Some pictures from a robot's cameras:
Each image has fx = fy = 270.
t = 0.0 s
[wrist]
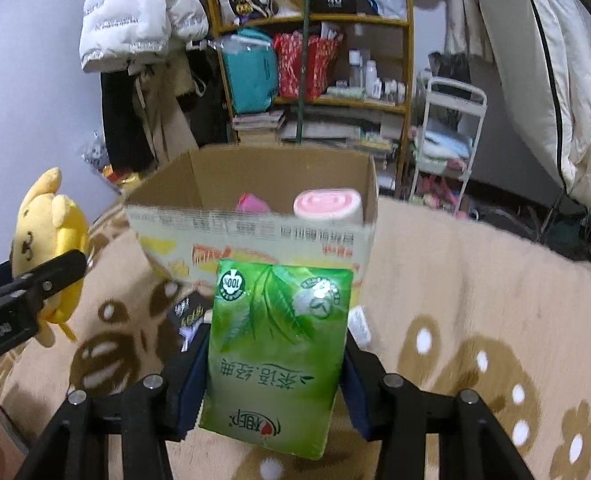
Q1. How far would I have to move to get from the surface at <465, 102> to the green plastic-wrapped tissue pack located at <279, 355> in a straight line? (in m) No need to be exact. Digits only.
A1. 0.83

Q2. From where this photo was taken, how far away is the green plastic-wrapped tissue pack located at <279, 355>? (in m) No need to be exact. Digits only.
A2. 0.09

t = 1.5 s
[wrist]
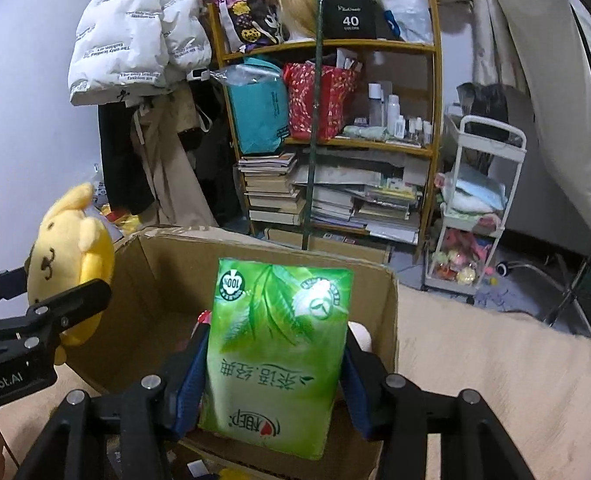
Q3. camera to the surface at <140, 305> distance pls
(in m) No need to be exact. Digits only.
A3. 0.25

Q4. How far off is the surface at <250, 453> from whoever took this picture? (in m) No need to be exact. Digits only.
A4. 0.16

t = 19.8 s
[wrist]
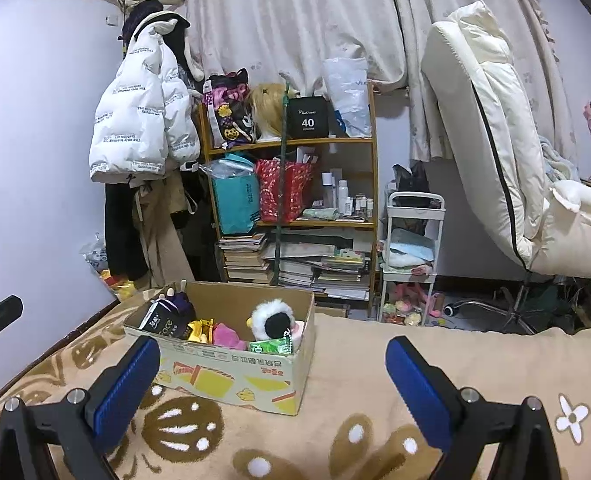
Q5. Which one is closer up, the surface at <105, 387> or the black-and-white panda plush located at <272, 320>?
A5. surface at <105, 387>

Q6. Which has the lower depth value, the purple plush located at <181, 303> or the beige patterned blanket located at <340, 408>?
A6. beige patterned blanket

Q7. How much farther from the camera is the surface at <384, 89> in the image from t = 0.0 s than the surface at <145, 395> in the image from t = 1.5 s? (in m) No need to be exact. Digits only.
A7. 0.80

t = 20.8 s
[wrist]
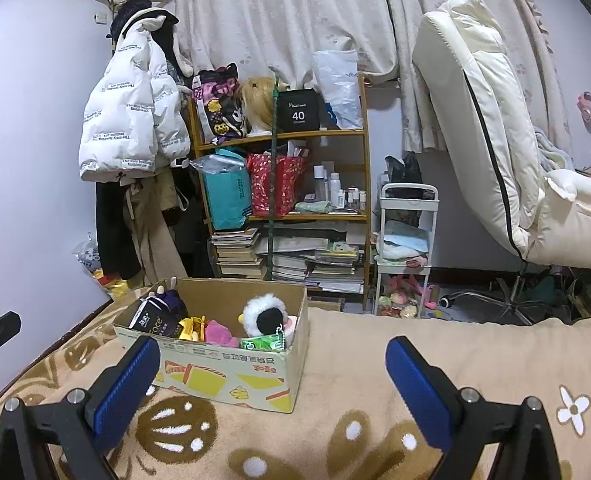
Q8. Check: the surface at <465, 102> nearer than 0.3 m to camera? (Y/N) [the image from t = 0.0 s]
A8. N

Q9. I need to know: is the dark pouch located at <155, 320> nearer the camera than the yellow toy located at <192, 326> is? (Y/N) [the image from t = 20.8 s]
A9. Y

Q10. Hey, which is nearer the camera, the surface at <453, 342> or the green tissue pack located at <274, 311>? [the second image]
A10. green tissue pack located at <274, 311>

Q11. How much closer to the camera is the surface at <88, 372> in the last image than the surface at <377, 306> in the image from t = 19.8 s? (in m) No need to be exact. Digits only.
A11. 0.79

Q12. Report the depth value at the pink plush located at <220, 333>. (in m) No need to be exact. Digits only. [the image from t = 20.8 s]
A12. 0.38

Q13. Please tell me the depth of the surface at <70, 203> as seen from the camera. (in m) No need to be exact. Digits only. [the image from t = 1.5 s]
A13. 0.12

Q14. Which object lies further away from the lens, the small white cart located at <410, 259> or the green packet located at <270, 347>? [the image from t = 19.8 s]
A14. small white cart

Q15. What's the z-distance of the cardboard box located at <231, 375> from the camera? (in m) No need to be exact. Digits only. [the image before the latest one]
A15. 0.28

